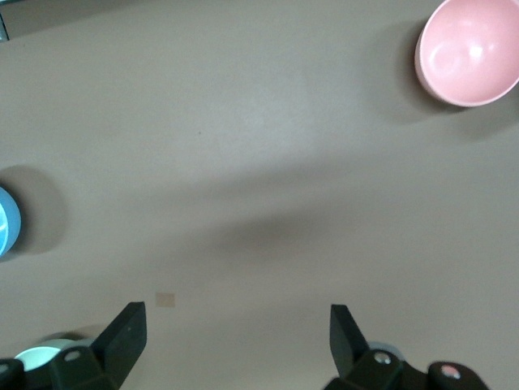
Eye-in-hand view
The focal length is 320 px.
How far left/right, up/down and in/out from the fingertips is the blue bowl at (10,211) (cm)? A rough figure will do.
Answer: 35 cm to the left, 1 cm up and 29 cm forward
